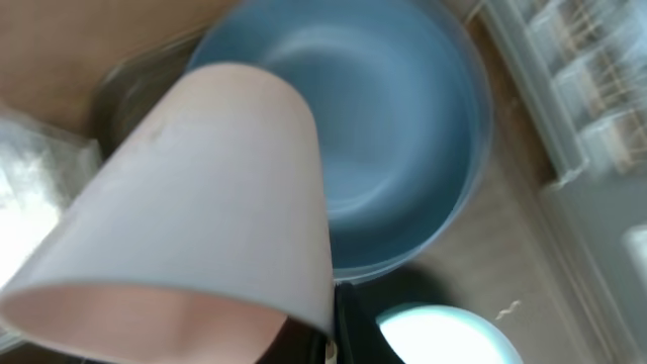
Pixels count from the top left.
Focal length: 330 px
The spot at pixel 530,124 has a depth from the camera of 25.4 cm.
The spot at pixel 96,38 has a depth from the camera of 26.5 cm.
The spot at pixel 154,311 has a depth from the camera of 12.6 cm.
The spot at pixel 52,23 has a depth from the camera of 26.5 cm.
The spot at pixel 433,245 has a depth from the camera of 25.5 cm.
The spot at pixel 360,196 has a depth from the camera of 25.5 cm.
